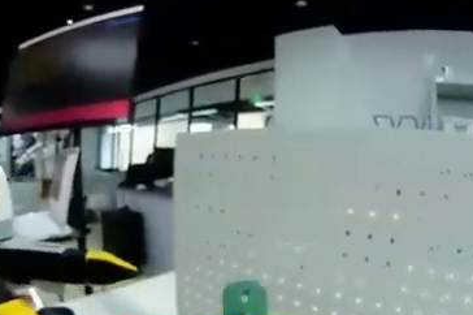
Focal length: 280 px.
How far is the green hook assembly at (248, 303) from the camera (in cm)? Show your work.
True size: about 2.4 cm
Edges: (222, 303), (267, 303)
Apparent size = 267 - 222 = 45 px
Distance from the camera = focal length * true size / apparent size = 280 * 2.4 / 45 = 14.9 cm
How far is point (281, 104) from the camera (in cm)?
293.6
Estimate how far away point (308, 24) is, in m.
2.692
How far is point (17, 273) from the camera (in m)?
0.169
